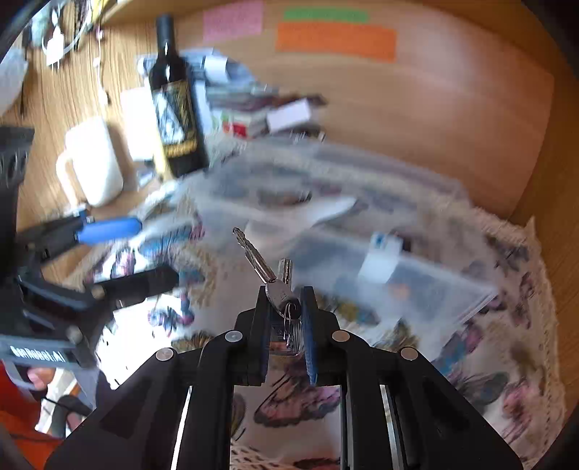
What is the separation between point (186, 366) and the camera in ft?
0.213

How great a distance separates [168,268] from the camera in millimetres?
110

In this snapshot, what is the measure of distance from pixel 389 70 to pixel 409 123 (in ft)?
0.317

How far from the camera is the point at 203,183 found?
0.307 m

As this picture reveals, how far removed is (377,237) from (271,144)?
0.223 metres

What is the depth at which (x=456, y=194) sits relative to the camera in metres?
0.273

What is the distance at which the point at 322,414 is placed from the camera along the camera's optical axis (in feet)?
0.386

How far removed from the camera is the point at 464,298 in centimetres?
11.9

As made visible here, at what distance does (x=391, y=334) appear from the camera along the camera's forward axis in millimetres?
159

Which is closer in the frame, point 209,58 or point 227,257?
point 227,257

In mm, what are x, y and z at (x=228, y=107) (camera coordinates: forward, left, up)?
(301, 88, 209)

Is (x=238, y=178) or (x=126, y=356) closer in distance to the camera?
(x=126, y=356)

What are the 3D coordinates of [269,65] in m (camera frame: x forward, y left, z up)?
(0.325, 0.028, 0.328)

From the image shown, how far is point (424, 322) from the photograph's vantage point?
16.3cm

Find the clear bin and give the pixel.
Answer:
(427, 285)

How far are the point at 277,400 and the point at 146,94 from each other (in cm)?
47.7

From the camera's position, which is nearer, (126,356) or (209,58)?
(126,356)

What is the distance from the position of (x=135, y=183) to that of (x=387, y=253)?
0.430 metres
